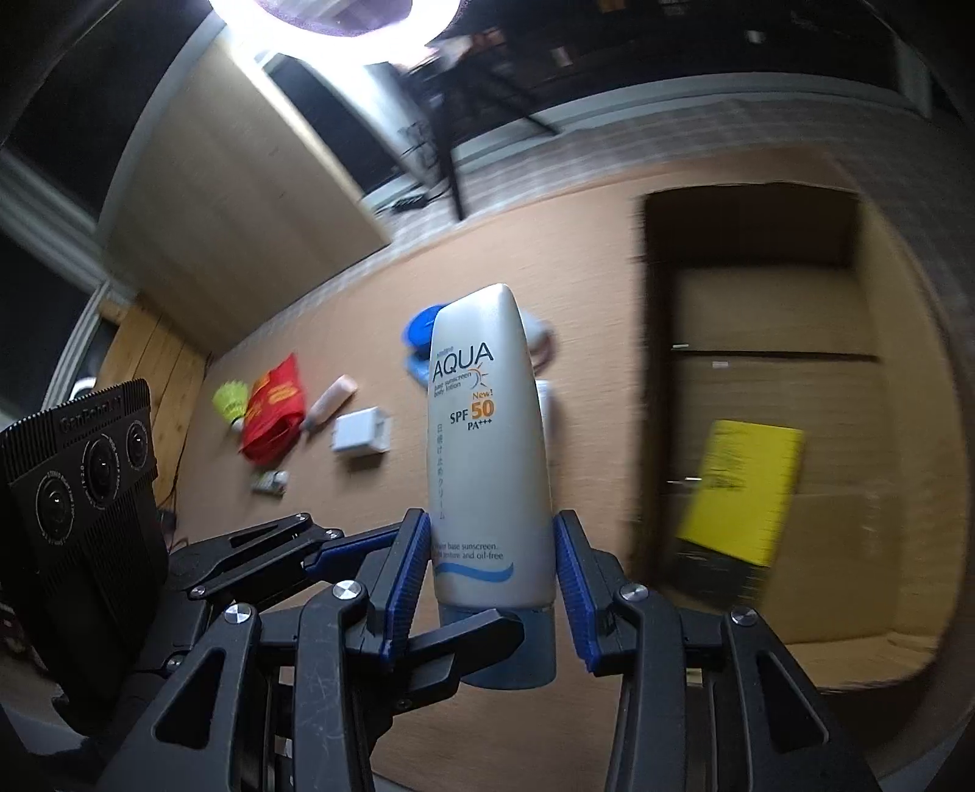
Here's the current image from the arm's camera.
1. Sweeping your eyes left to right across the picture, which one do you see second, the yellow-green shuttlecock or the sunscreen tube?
The sunscreen tube
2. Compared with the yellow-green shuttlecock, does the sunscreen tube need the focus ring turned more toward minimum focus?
Yes
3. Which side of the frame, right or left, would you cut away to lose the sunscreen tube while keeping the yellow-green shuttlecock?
Right
